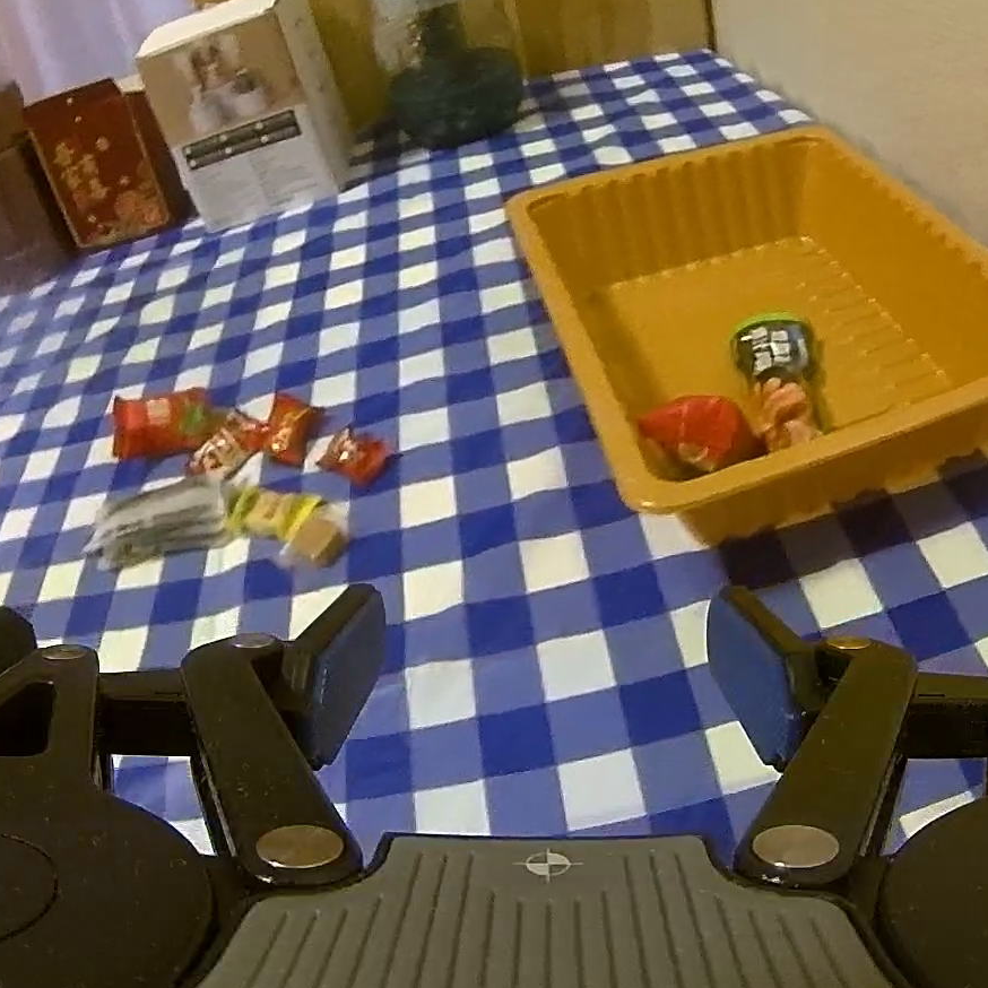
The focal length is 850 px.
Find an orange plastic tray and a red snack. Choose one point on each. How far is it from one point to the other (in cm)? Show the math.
Orange plastic tray: at (651, 258), depth ≈ 52.2 cm
Red snack: at (702, 431), depth ≈ 34.8 cm
Gap in the image plane ≈ 10.2 cm
Depth gap = 52.2 - 34.8 = 17.4 cm
Distance = sqrt(gap in the image plane^2 + depth gap^2) = sqrt(10.2^2 + 17.4^2) = 20.2 cm
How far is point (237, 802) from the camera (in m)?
0.06
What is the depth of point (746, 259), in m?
0.52
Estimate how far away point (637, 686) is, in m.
0.31
